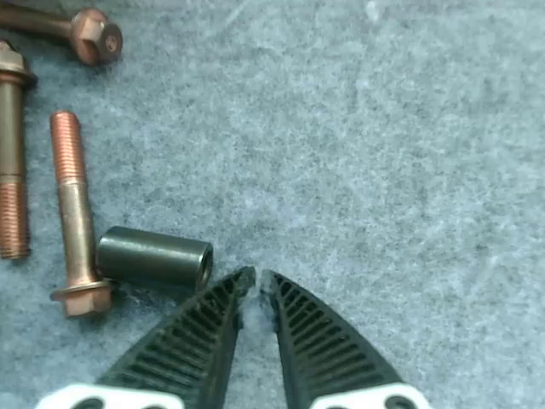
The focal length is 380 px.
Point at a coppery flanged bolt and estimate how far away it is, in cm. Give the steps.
Pixel: (86, 294)
Opposite edges: (80, 138), (81, 314)
Size in the image = sqrt((81 - 80)^2 + (314 - 138)^2) = 176 px
Real size ≈ 6.3 cm
Distance from the camera = focal length * real size / size in the image = 380 * 6.3 / 176 = 13.6 cm
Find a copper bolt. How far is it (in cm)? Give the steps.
Pixel: (15, 77)
Opposite edges: (18, 53), (18, 258)
Size in the image = 258 - 53 = 205 px
Real size ≈ 7.4 cm
Distance from the camera = focal length * real size / size in the image = 380 * 7.4 / 205 = 13.7 cm
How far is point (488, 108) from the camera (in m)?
0.14
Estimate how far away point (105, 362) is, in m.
0.13
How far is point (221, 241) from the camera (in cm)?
13.9
